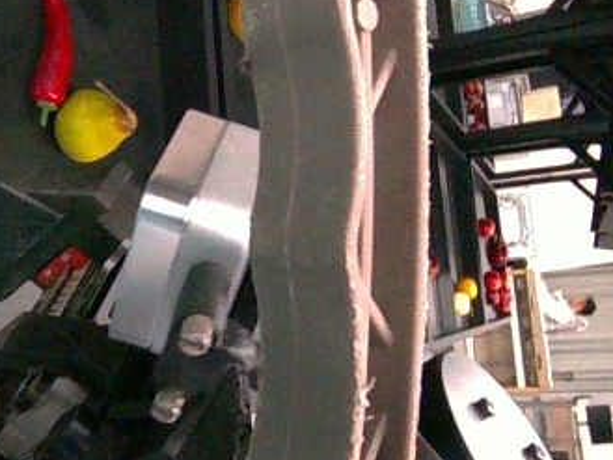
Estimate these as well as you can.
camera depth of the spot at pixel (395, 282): 0.069 m
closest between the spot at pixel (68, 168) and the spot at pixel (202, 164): The spot at pixel (202, 164)
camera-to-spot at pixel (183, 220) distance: 0.142 m
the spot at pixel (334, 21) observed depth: 0.063 m
